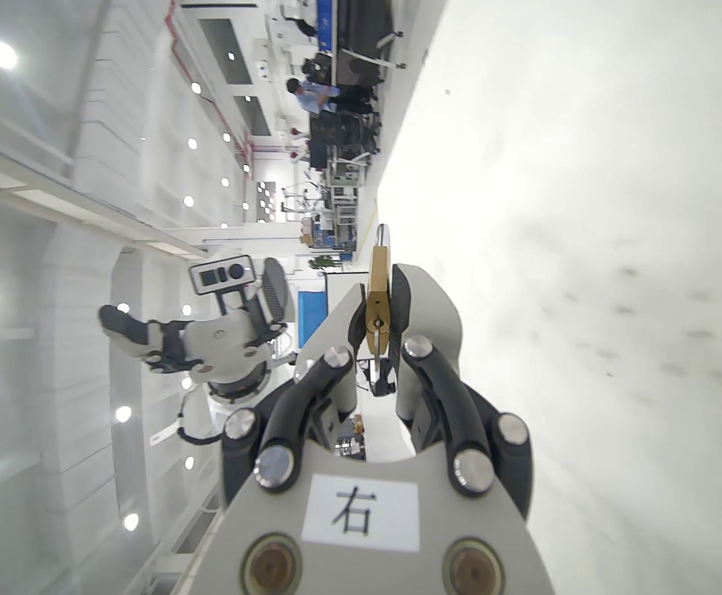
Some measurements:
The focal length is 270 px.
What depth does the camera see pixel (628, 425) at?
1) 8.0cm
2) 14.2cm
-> 2
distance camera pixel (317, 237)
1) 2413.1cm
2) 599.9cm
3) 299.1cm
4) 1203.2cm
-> 2
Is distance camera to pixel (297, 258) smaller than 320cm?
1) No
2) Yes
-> 1
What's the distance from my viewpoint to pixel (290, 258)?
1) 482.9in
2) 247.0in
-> 2
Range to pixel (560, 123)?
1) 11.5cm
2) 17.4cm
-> 2
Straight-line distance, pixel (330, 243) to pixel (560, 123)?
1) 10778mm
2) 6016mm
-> 2
